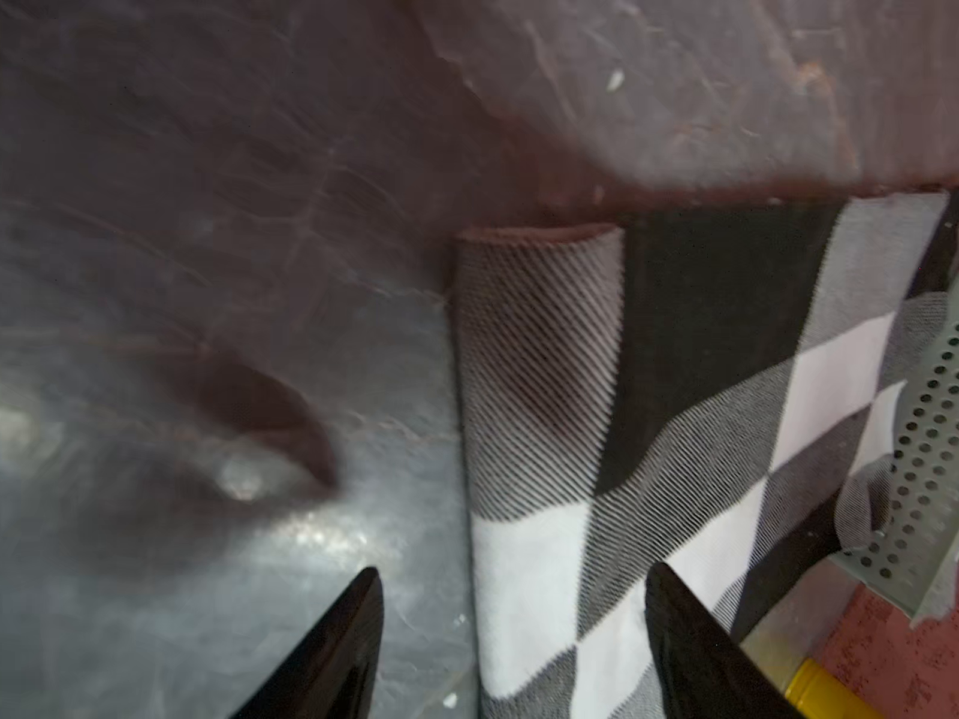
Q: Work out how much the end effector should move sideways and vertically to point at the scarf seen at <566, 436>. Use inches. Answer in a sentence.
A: Aligning the claw with the scarf seen at <566, 436> in the gripper frame takes 0.6 inches to the right and 0.7 inches up.
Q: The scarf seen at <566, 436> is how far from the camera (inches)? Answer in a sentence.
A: Seen from the camera, the scarf seen at <566, 436> lies at a depth of 4.5 inches.
